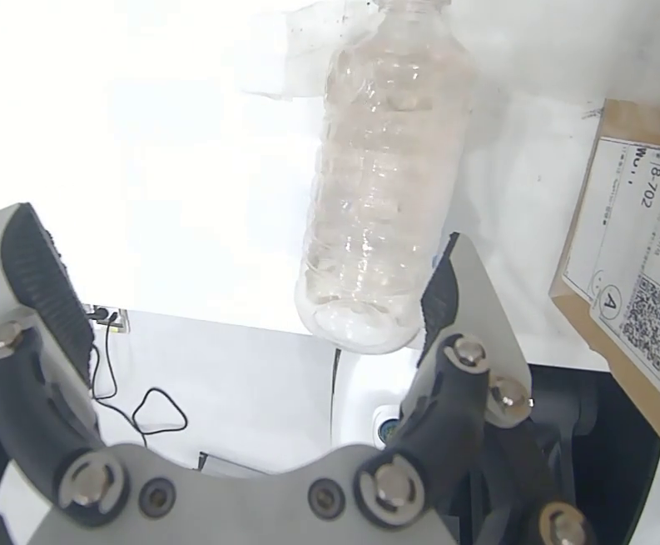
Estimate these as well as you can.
[request] Checking: how far is the spot at (x=190, y=253) from my camera right now? Use mm.
[reply] 257 mm.
[request] Looking at this photo, what's the depth of the spot at (x=626, y=527)? Use mm.
[reply] 693 mm.
[request] Is the spot at (x=258, y=202) in front of the spot at (x=235, y=33), as seen from the camera? True or false?
[reply] False.
[request] Range to the spot at (x=297, y=246)? Use mm.
[reply] 249 mm.
